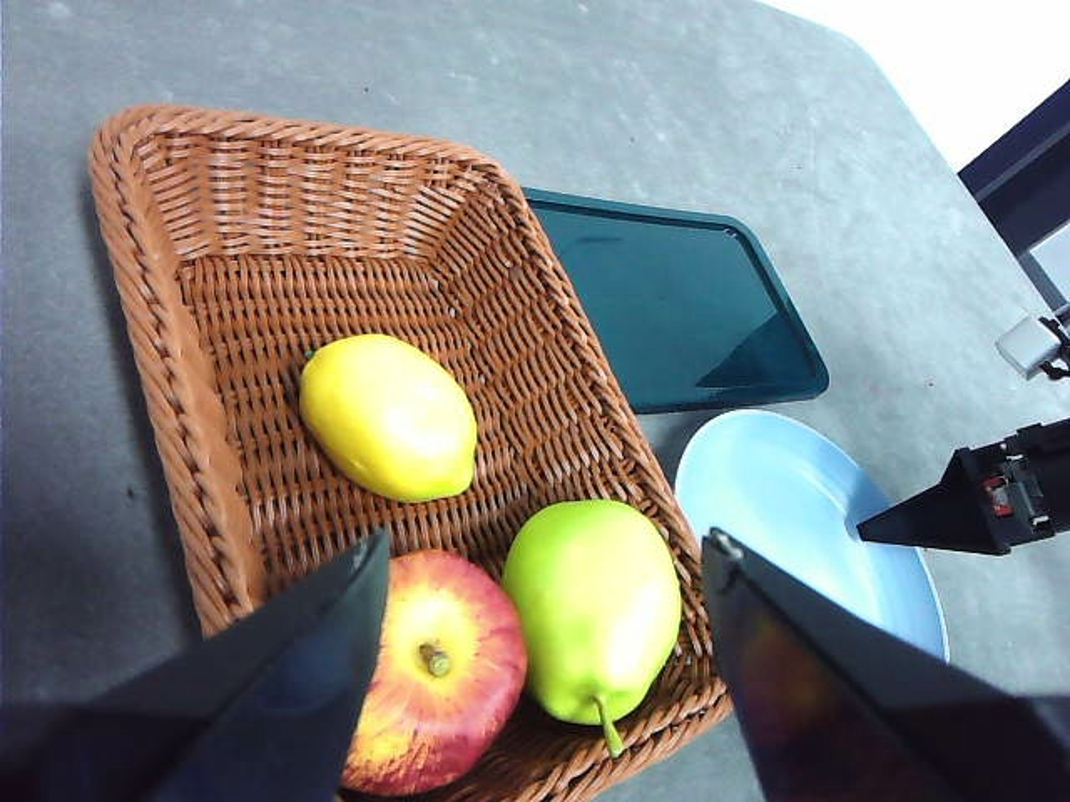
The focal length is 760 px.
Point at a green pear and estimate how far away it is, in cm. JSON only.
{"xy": [594, 604], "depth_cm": 26.2}
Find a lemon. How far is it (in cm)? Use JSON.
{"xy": [387, 416], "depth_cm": 28.5}
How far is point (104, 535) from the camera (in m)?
0.269
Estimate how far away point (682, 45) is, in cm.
74.9
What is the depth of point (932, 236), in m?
0.835
